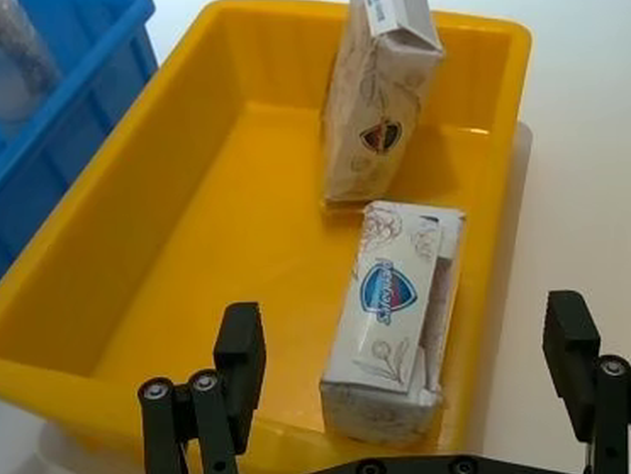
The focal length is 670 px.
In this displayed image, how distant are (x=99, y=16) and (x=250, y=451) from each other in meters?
0.297

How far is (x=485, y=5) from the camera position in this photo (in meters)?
0.465

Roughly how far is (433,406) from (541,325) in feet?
0.488

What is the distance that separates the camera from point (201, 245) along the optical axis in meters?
0.354

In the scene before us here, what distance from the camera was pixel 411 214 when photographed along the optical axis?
0.672ft

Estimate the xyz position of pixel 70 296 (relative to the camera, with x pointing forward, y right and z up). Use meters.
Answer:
(0.290, -0.102, -0.025)

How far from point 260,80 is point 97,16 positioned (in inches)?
3.99

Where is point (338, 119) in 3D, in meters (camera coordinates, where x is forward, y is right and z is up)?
(0.329, 0.012, 0.058)

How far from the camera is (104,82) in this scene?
0.367 metres

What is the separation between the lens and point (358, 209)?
0.353 meters

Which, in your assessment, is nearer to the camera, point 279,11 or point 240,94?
point 279,11

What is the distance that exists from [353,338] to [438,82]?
221 mm

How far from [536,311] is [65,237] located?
0.211m

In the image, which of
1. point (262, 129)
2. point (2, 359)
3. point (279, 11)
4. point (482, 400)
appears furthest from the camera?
point (262, 129)

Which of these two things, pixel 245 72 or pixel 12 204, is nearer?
pixel 12 204

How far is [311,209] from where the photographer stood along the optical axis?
14.22 inches

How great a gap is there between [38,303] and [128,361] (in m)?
0.059

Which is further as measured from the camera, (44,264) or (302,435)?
(44,264)

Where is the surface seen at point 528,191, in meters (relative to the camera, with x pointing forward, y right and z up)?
(0.354, 0.116, 0.025)

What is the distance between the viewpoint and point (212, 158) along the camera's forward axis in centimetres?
38.9

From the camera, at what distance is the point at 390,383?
0.571ft

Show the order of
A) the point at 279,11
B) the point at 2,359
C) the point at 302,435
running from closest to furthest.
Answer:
the point at 302,435 < the point at 2,359 < the point at 279,11

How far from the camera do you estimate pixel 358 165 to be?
325 mm
